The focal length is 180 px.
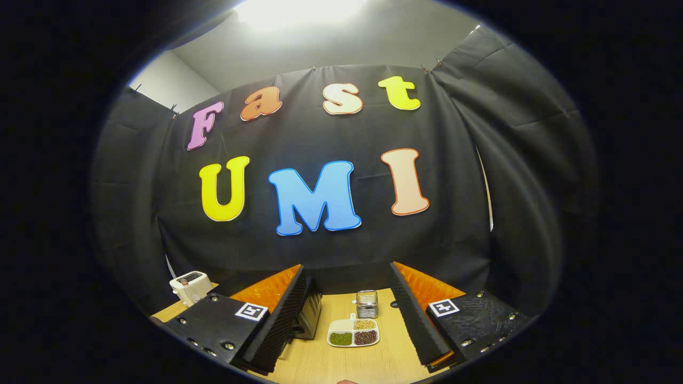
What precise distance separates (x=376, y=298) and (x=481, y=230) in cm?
60.2

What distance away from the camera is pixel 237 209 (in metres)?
0.638

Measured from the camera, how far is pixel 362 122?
67.6 centimetres

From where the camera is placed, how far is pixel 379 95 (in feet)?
2.250

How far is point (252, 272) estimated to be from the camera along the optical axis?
24.90 inches

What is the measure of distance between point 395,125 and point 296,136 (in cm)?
43.5

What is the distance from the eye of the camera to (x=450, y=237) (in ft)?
2.104

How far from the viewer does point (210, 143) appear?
0.640m

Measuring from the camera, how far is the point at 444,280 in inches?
24.47

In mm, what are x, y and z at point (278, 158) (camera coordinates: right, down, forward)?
(-269, -178, 660)

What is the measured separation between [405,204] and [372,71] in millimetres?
831

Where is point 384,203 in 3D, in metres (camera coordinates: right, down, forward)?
(0.166, 0.035, 0.658)

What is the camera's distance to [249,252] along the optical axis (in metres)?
0.637

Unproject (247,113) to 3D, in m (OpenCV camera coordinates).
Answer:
(-0.482, -0.472, 0.665)

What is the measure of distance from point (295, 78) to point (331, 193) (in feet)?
2.459

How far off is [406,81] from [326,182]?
0.779 m

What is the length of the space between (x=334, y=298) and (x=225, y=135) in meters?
1.006

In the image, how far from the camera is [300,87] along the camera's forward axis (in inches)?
27.06
